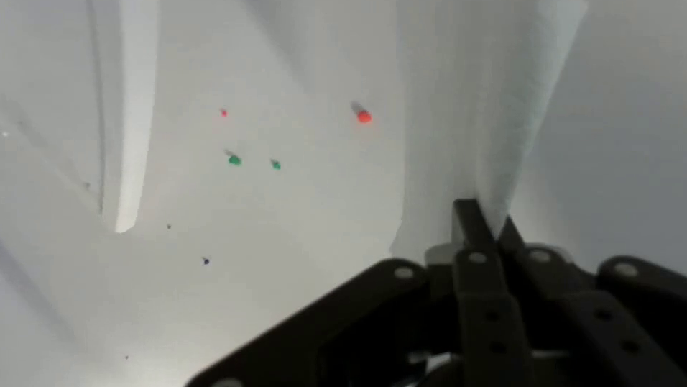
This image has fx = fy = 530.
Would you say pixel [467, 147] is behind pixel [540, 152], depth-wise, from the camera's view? Nope.
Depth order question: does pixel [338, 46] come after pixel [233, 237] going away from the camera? Nope.
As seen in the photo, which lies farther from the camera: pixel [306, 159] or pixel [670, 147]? Pixel [306, 159].
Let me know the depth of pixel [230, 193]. Approx. 41.7 cm.
